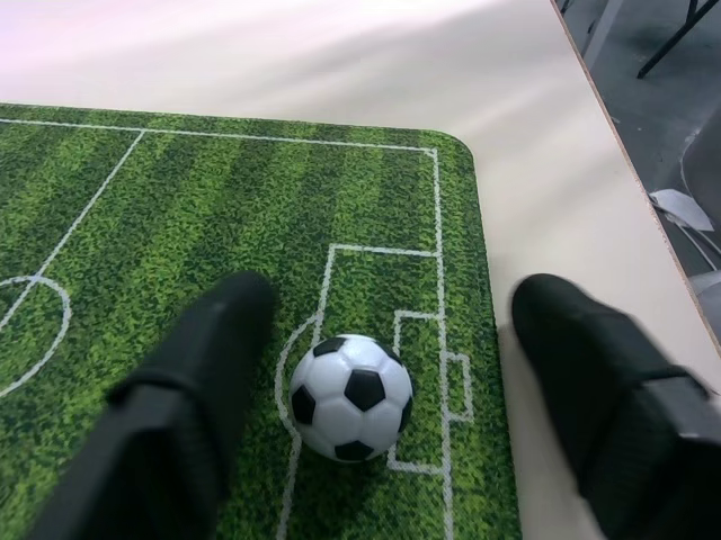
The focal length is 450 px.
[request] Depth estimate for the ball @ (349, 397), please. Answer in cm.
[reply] 7.7
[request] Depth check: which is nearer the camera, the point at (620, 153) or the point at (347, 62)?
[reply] point at (620, 153)
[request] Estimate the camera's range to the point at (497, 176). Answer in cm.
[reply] 13.9
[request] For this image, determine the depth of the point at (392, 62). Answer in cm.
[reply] 19.4
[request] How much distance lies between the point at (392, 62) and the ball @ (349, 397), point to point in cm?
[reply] 16.4
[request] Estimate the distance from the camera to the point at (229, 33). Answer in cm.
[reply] 22.2
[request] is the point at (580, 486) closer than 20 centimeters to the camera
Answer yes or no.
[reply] Yes
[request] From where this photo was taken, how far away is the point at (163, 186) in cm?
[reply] 13.8
